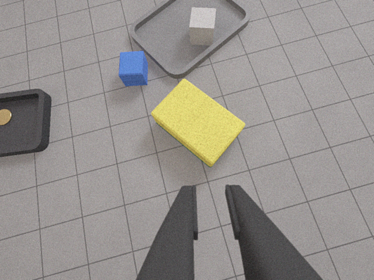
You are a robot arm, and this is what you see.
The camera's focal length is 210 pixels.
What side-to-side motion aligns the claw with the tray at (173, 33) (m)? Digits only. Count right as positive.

-0.034

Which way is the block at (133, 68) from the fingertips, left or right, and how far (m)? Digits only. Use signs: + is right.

-0.078

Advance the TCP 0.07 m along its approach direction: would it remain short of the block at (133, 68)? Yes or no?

yes

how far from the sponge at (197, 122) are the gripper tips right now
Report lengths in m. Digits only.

0.118

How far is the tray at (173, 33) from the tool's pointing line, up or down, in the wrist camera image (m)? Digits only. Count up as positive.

0.066

